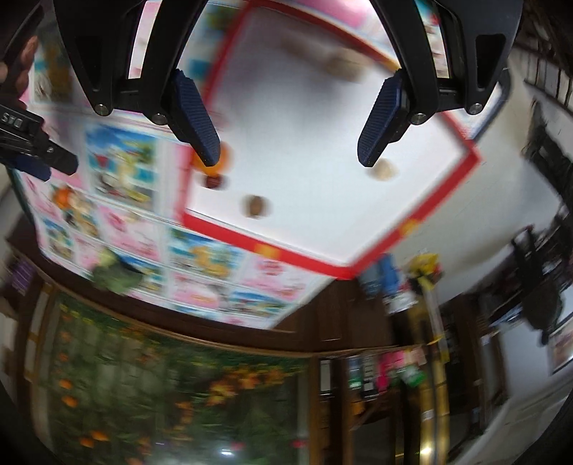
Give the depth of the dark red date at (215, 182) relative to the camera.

8.5 in

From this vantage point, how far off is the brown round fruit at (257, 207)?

9.3 in

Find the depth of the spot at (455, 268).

72.8 in

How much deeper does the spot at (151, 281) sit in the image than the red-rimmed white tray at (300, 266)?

5.0 in

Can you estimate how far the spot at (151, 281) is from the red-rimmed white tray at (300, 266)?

14.3 in

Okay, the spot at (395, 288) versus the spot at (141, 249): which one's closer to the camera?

The spot at (141, 249)

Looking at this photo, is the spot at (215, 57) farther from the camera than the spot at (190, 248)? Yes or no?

No

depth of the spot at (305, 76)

5.8 in

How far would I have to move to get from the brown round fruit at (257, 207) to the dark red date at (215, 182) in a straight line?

2.0 in

